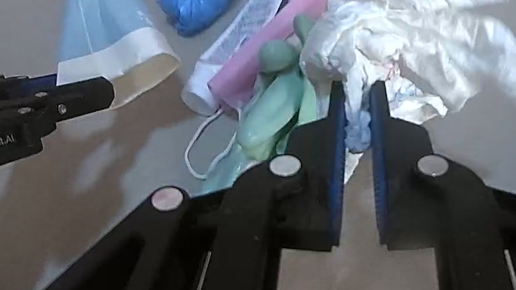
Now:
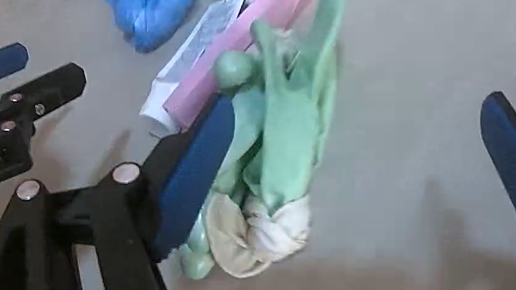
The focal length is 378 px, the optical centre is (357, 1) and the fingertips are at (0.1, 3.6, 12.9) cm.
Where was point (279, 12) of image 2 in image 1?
[318, 9]
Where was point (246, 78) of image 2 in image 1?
[287, 65]
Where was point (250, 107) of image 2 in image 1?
[288, 90]
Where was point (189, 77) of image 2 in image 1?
[232, 61]
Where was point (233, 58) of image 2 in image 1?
[276, 47]
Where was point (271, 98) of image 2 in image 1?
[308, 84]
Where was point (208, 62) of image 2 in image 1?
[251, 49]
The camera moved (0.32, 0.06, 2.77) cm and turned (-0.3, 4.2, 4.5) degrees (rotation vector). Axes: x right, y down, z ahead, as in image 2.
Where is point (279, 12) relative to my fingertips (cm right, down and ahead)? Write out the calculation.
In image 1: (318, 9)
Lens distortion: too large to triangulate
Depth by eye ≈ 25.1 cm
Right of the camera = (x − centre x) × depth ÷ focal length = (279 − 357) × 25.1 ÷ 378 = -5.2 cm
Down from the camera = (y − centre y) × depth ÷ focal length = (12 − 1) × 25.1 ÷ 378 = 0.7 cm
From the fingertips = (right, down, depth) − fingertips = (-5.2, 0.7, 25.1) − (0.1, 3.6, 12.9) = (-5.3, -2.9, 12.2) cm
Is that point where the fingertips would close? no
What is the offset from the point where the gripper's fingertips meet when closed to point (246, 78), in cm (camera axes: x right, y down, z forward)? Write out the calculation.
In image 1: (287, 65)
Lens distortion: too large to triangulate
Depth by eye ≈ 16.8 cm
Right of the camera ≈ -5.2 cm
Down from the camera ≈ 3.6 cm
From the fingertips = (right, down, depth) − fingertips = (-5.2, 3.6, 16.8) − (0.1, 3.6, 12.9) = (-5.3, 0.0, 3.9) cm
Is that point where the fingertips would close? no
